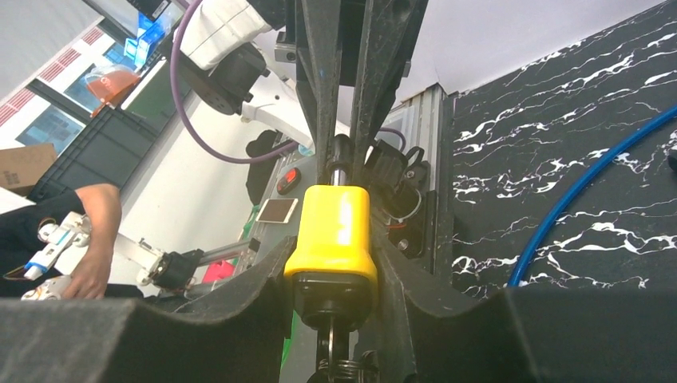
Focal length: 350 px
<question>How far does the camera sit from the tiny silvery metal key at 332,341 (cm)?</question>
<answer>about 10.2cm</answer>
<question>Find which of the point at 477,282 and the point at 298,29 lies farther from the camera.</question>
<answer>the point at 477,282</answer>
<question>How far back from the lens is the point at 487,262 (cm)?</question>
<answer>about 46.2cm</answer>
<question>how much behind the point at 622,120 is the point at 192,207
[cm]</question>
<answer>about 191.4cm</answer>
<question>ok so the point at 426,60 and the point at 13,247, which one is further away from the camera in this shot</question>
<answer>the point at 13,247</answer>
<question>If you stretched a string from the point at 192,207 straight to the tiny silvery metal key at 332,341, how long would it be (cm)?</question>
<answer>about 247.0cm</answer>
